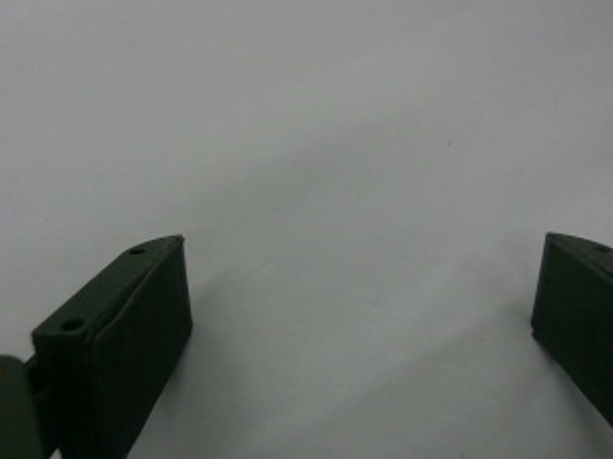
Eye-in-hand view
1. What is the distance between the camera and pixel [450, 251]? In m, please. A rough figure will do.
0.11m
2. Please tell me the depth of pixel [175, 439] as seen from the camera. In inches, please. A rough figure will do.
4in
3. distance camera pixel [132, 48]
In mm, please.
150mm
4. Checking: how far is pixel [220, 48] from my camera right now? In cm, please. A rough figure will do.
15cm
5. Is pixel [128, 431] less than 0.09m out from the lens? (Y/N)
Y
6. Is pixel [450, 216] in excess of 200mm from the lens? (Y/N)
N
